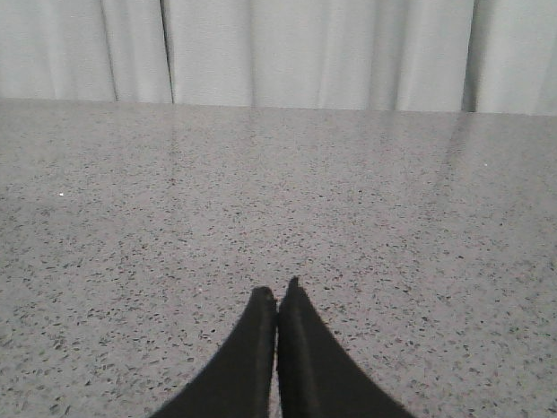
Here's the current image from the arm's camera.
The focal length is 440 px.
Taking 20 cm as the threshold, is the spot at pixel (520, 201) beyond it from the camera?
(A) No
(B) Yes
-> (B) Yes
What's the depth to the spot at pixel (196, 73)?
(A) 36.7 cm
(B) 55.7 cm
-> (B) 55.7 cm
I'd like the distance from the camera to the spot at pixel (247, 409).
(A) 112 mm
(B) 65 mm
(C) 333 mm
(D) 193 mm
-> (B) 65 mm
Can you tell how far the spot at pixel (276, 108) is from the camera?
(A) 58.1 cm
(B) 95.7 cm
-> (A) 58.1 cm
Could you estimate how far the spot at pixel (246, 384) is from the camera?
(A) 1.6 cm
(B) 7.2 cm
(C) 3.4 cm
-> (B) 7.2 cm
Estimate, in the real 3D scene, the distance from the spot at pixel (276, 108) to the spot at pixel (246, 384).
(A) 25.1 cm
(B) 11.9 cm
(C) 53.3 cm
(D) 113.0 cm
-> (C) 53.3 cm
